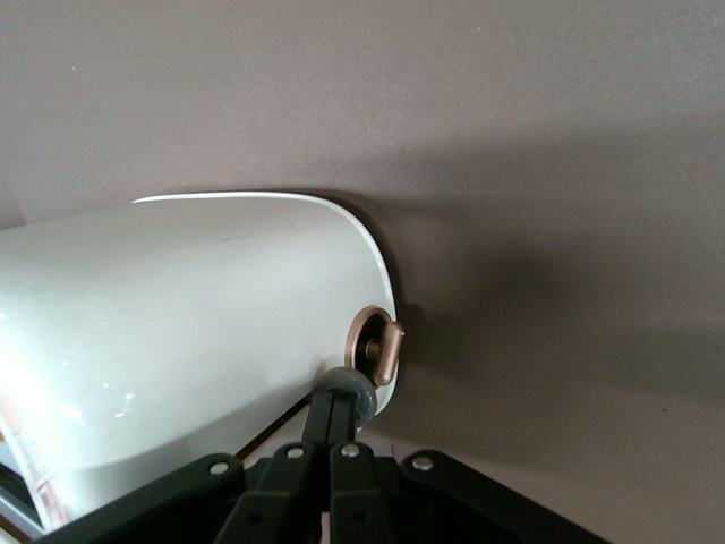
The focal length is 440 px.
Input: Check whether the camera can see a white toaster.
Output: yes
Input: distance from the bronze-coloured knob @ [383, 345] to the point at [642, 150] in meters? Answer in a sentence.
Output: The distance of the bronze-coloured knob @ [383, 345] from the point at [642, 150] is about 0.127 m.
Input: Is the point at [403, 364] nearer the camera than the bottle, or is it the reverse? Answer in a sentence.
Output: I can't see the bottle here.
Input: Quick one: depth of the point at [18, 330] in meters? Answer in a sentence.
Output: The point at [18, 330] has a depth from the camera of 0.114 m.
